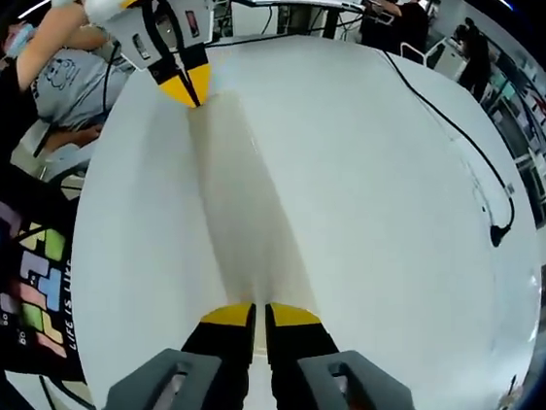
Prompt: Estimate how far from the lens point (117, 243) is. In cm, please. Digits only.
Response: 15.1

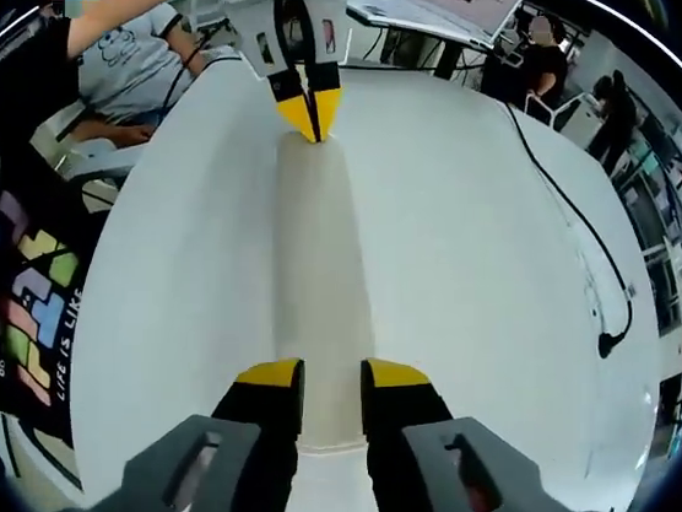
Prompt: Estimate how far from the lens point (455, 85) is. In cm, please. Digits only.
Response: 40.3

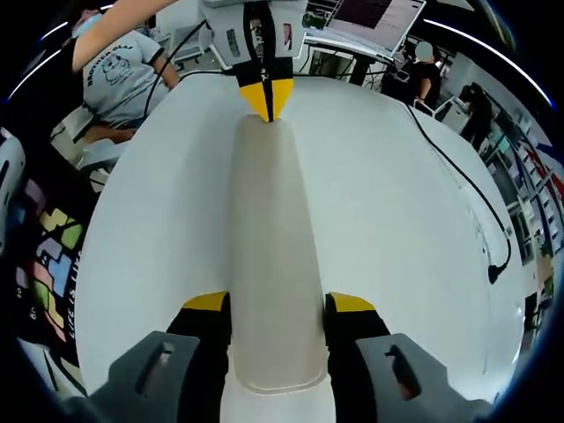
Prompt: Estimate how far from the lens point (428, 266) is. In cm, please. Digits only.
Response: 14.7

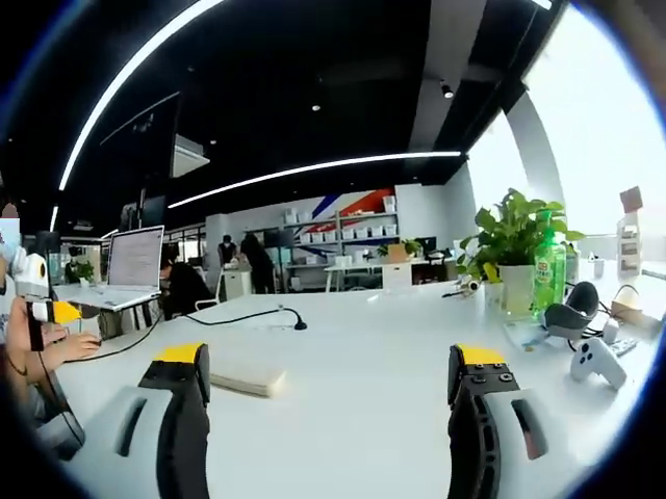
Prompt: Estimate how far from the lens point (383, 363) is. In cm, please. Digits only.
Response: 35.6

